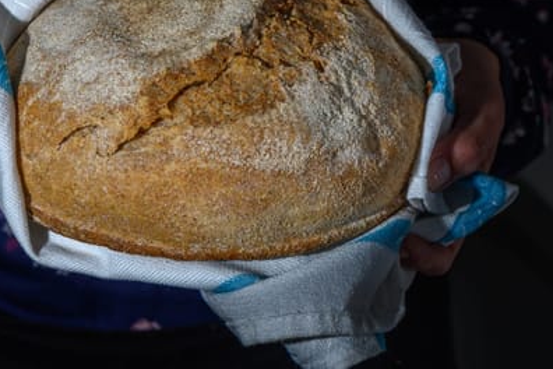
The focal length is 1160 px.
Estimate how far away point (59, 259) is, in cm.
72.9
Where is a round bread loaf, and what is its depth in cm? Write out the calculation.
Location: (215, 111)
Edge pixels: (20, 111), (422, 113)
Apparent span = √((422 − 20)² + (113 − 111)²) = 402 px
Physical span ≈ 24.0 cm
Distance from the camera = focal length × physical span / apparent span = 1160 × 24.0 / 402 = 69.3 cm
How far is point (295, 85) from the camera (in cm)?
69.0
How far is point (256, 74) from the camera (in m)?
0.69
